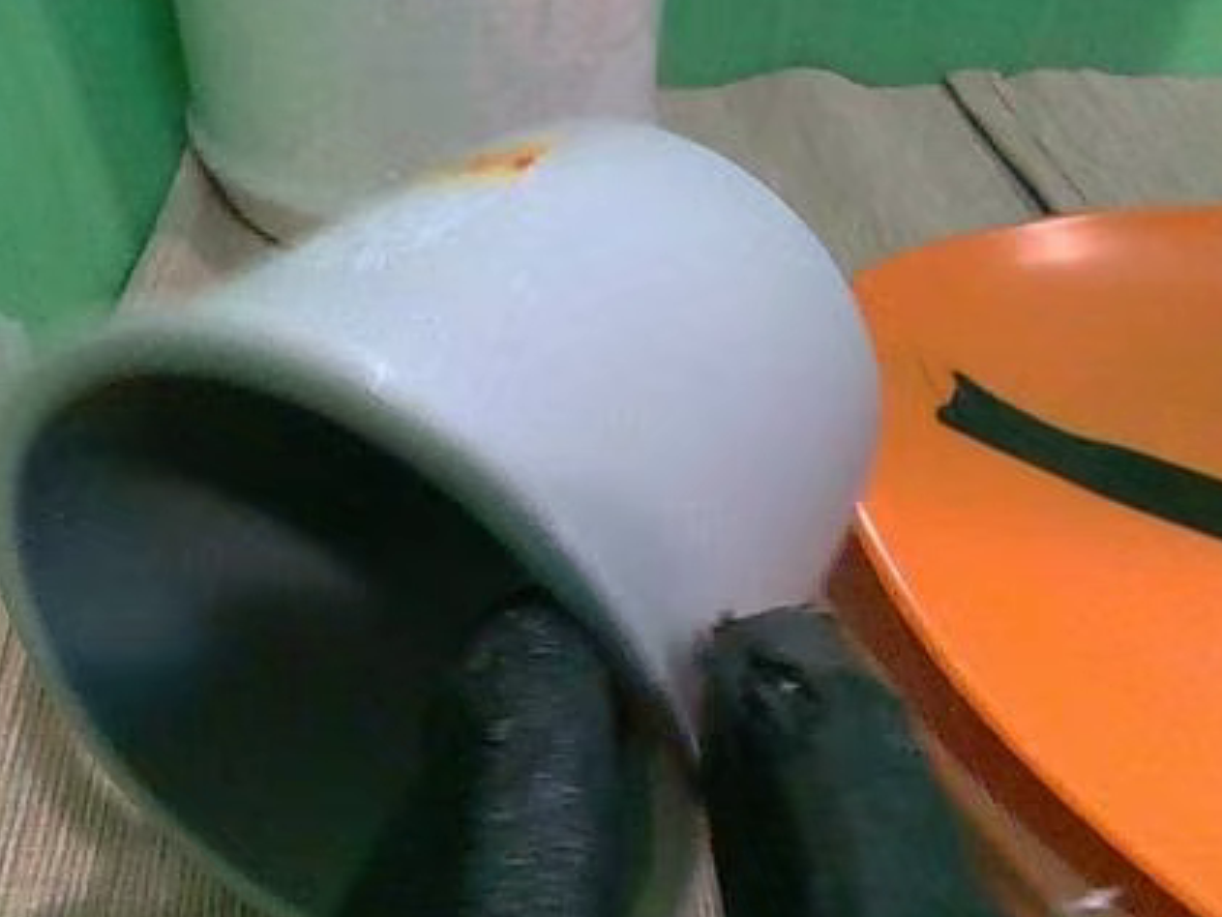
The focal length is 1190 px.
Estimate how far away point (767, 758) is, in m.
0.073
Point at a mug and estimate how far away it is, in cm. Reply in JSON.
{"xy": [567, 372], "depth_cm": 9.8}
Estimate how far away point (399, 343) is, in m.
0.090
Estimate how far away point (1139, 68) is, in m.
0.352
